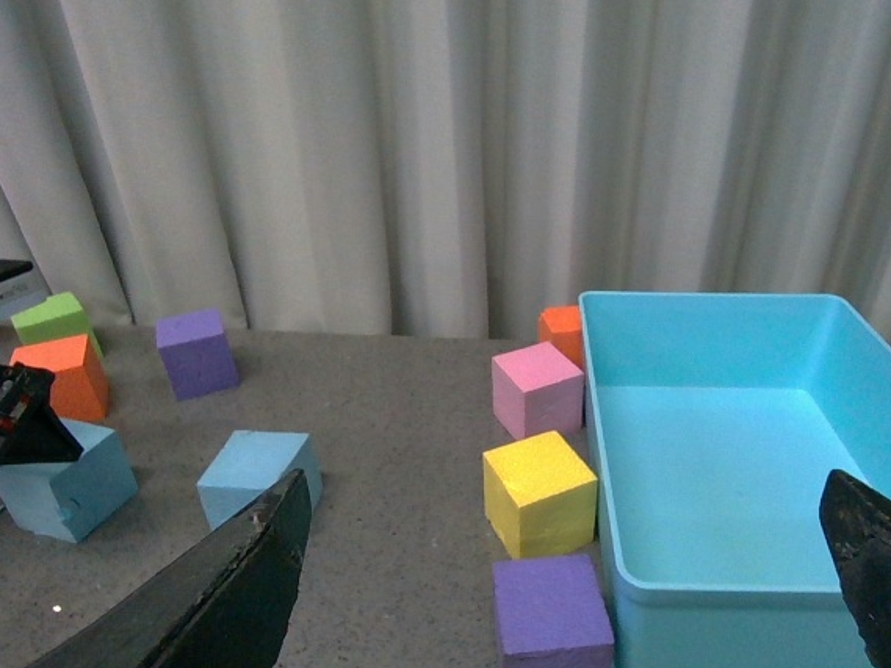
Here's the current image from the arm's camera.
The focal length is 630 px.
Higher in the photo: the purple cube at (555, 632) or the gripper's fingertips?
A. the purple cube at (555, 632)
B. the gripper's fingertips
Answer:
B
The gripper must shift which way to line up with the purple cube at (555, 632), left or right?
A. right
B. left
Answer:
A
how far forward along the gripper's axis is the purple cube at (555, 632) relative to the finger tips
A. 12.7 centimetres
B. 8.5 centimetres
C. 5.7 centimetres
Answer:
A
